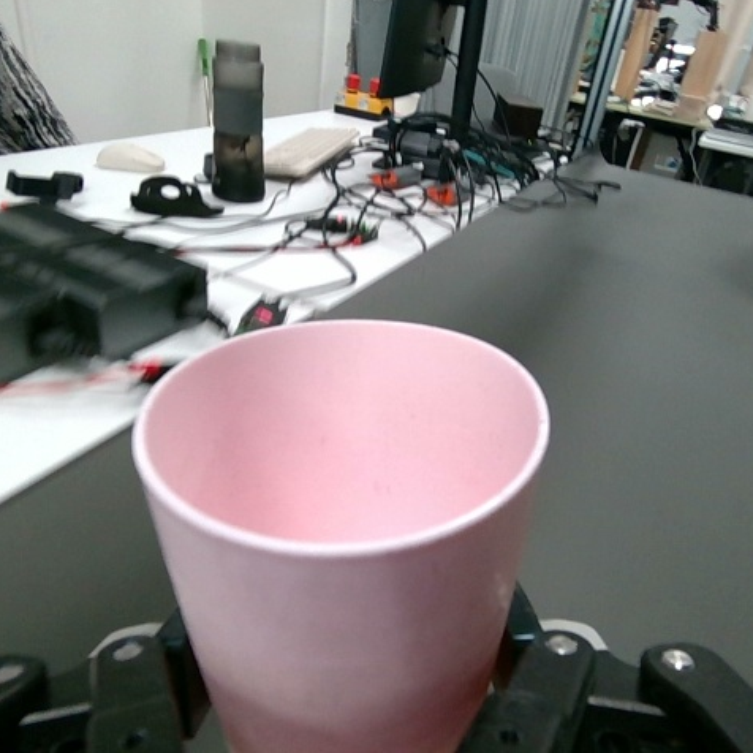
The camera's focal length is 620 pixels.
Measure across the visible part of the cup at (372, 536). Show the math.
Physical size ≈ 5.7 cm
Opposite edges: (158, 536), (524, 536)
Size in pixels = 524 - 158 = 366 px
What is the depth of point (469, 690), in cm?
11.1
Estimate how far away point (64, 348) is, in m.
0.483
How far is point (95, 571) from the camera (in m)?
0.331
